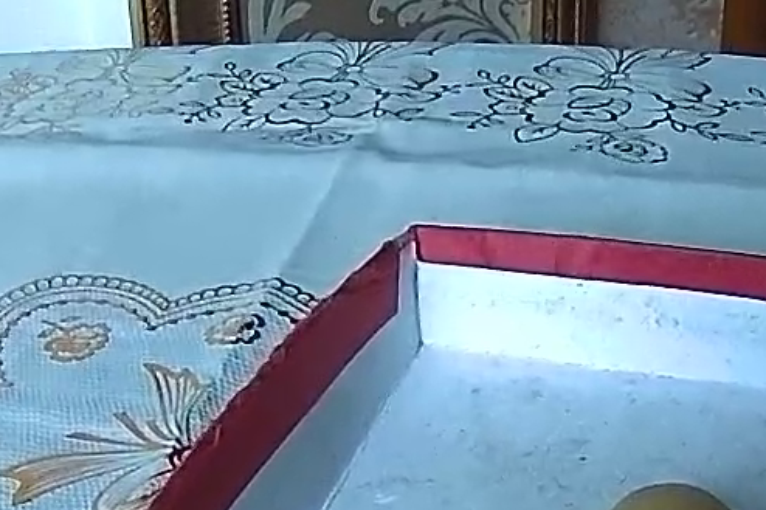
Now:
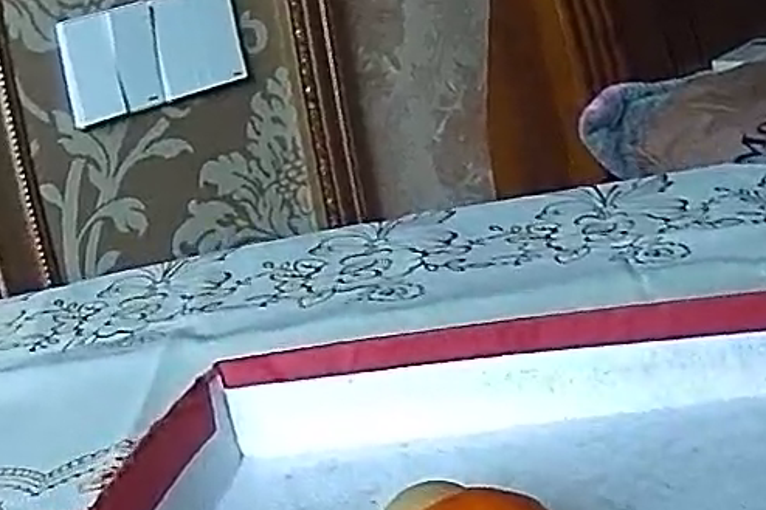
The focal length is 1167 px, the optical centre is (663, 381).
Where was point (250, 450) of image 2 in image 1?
[431, 339]
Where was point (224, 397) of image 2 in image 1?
[415, 272]
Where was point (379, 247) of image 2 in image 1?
[616, 83]
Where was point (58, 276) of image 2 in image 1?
[236, 23]
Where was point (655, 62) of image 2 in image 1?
out of view
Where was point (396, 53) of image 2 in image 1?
out of view
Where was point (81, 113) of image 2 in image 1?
out of view
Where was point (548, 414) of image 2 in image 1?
out of view
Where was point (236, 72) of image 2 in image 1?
out of view
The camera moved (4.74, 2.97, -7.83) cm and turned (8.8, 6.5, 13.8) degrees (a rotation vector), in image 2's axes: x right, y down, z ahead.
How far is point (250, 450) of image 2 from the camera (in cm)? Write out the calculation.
Match in image 1: (431, 339)
Lens distortion: too large to triangulate
Depth by eye ≈ 36.7 cm
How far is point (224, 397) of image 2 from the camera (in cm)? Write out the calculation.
Match in image 1: (415, 272)
Lens distortion: too large to triangulate
Depth by eye ≈ 35.7 cm
